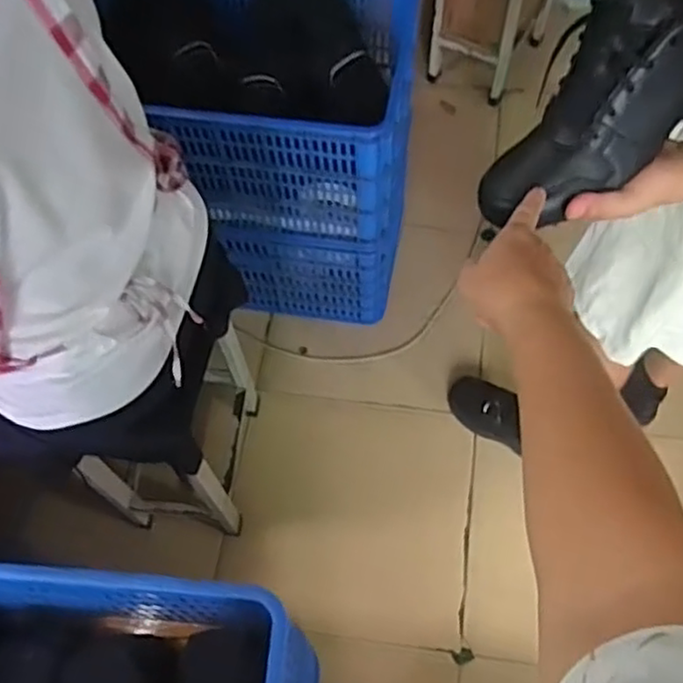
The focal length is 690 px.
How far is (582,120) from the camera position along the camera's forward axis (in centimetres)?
58.0

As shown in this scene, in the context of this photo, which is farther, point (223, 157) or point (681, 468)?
point (681, 468)

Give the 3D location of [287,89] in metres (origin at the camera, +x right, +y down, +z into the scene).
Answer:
(-0.093, -0.428, 1.226)

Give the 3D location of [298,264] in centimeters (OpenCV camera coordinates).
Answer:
(-8.8, -15.5, 143.9)

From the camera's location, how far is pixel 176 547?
1401 millimetres

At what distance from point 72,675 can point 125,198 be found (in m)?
0.61

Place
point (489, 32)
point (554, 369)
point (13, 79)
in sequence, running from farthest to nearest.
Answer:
point (489, 32), point (13, 79), point (554, 369)

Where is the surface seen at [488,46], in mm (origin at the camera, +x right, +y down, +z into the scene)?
(364, -725, 1777)

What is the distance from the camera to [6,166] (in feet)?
1.89

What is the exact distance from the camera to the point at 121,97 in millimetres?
699

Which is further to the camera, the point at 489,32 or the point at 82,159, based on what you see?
the point at 489,32

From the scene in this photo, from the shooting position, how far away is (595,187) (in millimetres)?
588

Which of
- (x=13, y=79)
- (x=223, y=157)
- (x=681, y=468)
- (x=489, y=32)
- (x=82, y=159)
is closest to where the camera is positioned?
(x=13, y=79)

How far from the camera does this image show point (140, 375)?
0.78 metres

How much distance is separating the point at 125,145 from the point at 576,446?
532 millimetres

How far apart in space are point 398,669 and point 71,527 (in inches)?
28.13

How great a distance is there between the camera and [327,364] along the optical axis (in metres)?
1.56

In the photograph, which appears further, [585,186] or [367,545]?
[367,545]

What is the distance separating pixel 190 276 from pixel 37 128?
0.902ft

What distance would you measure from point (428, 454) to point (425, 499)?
0.10 metres

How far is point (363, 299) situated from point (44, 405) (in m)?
0.85

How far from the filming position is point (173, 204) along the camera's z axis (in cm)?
81.4

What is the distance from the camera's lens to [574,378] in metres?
0.41
